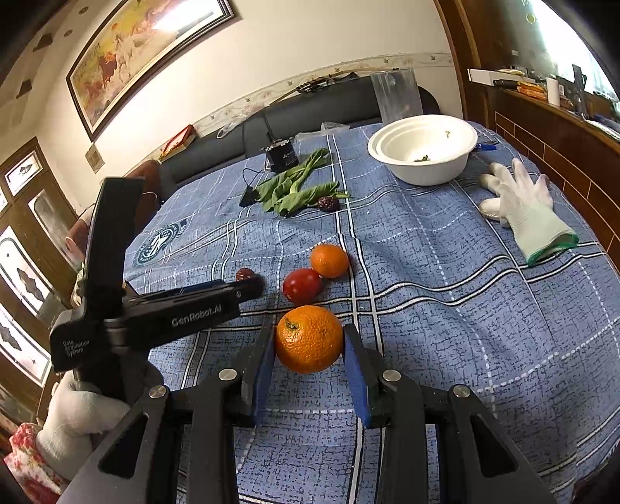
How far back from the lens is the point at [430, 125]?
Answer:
0.269 m
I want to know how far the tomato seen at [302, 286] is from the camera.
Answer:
0.187 m
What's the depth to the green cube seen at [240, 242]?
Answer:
green cube not found
